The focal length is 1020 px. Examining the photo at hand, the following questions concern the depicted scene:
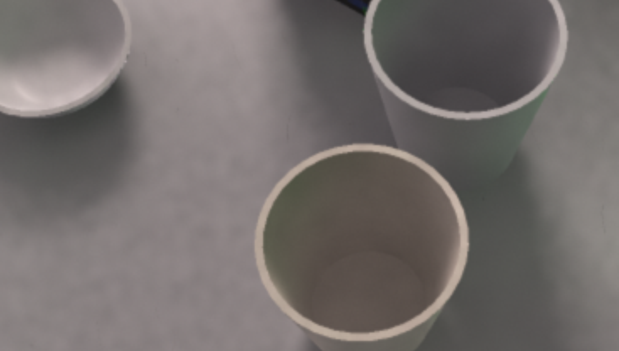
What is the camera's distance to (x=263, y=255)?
0.38 meters

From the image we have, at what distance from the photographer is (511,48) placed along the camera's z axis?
451 millimetres

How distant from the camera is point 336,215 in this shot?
16.91 inches

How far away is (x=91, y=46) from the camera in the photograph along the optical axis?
0.52 meters

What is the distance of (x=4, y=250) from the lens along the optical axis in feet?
1.57

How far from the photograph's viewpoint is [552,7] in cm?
40.8

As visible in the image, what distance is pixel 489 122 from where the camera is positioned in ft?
1.28
